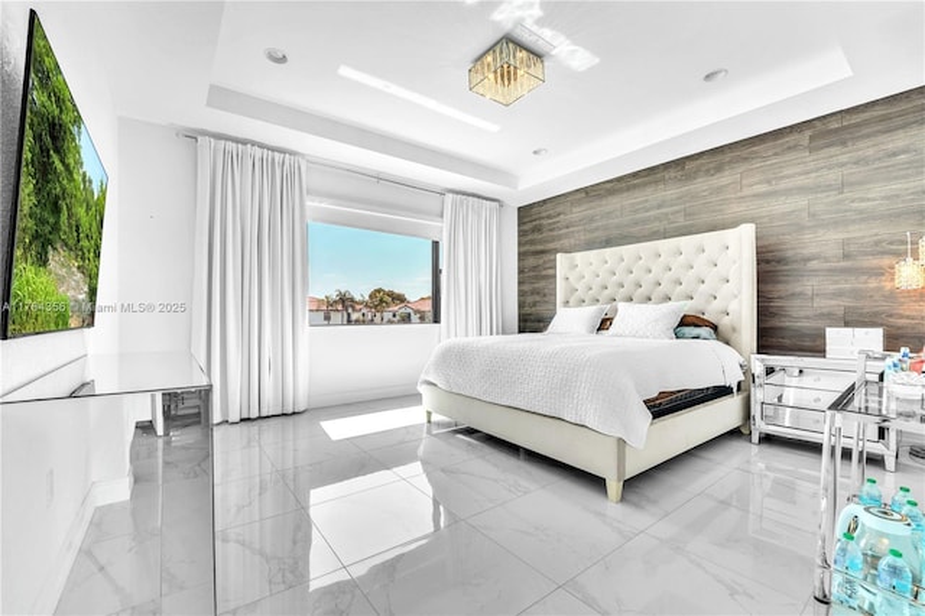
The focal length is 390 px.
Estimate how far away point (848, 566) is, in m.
0.94
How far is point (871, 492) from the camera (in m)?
1.03
